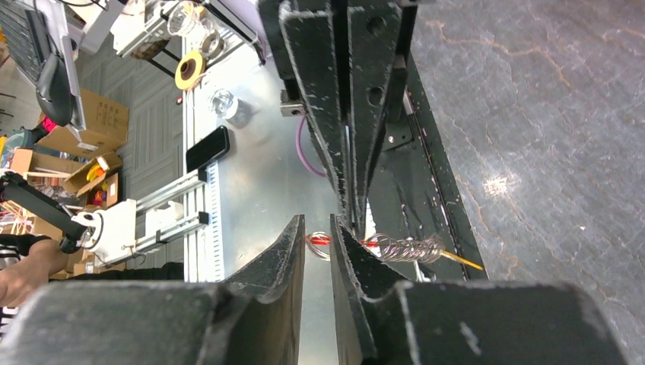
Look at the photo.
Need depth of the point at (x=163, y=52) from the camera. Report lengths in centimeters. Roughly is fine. 185 centimeters or so.
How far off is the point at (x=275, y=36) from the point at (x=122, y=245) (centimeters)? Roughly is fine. roughly 87 centimeters
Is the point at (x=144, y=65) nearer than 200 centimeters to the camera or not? No.
